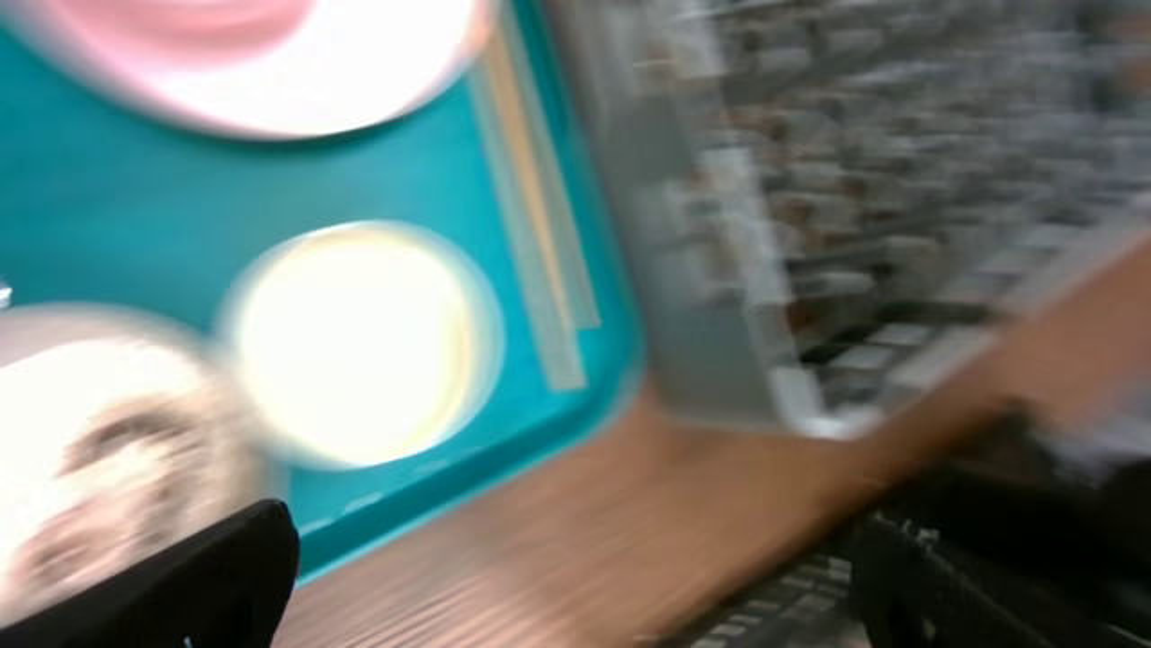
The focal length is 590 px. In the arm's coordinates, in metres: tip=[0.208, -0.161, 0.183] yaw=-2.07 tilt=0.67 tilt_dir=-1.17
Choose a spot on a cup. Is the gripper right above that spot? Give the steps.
Cup: at (360, 342)
Going straight down, the gripper lands at: (390, 415)
Offset right in the image ~ -0.014 m
Offset up in the image ~ 0.034 m
Image right, in the arm's axes = (cos(yaw), sin(yaw)) = (cos(-2.07), sin(-2.07)) = (-0.479, -0.878)
Image up, in the arm's axes = (-sin(yaw), cos(yaw)) = (0.878, -0.479)
Move = offset right * image right + offset up * image up = -0.014 * (-0.479, -0.878) + 0.034 * (0.878, -0.479) = (0.037, -0.004) m
Goal = tip + move = (0.208, -0.161) + (0.037, -0.004) = (0.245, -0.165) m
Length of the move = sqrt(0.037**2 + (-0.004)**2) = 0.037 m
Lined up (within 0.02 m)? 0.037 >= 0.02, so no
